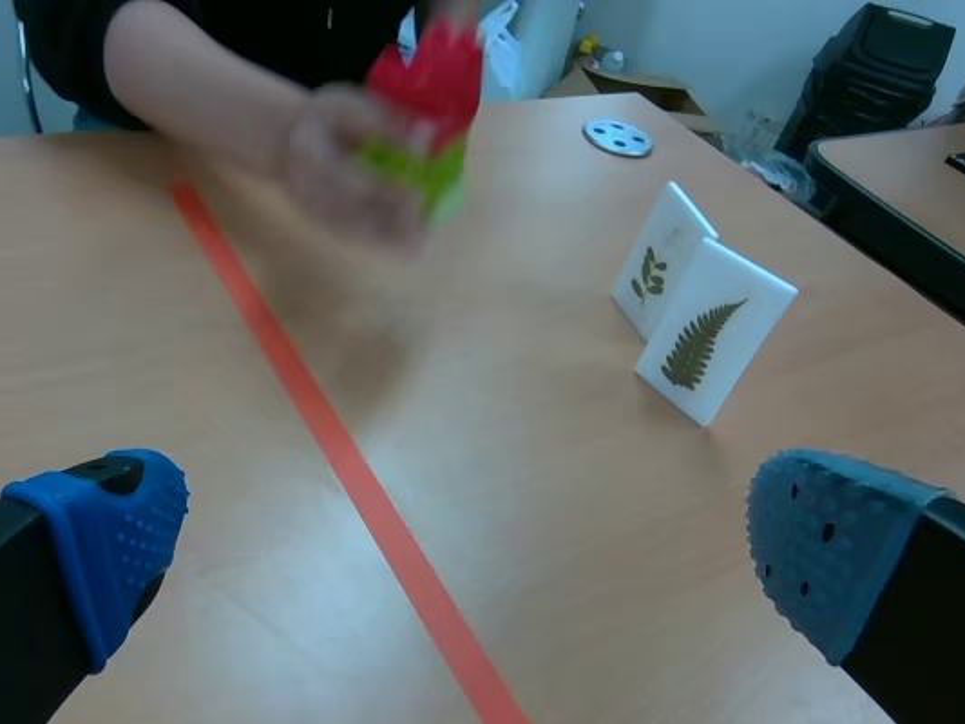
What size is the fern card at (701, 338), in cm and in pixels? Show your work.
Physical size ≈ 10.4 cm
Endpoints: (663, 396), (752, 263)
Size in pixels = √((752 - 663)² + (396 - 263)²) = 160 px
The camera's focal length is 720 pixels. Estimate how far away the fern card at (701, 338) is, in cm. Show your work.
Depth = focal length × physical size / size in pixels = 720 × 10.4 / 160 = 46.8 cm
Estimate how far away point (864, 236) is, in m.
0.781
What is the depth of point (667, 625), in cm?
36.8
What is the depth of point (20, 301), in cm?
43.4
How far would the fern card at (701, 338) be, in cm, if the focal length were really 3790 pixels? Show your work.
Depth = focal length × physical size / size in pixels = 3790 × 10.4 / 160 = 246.3 cm
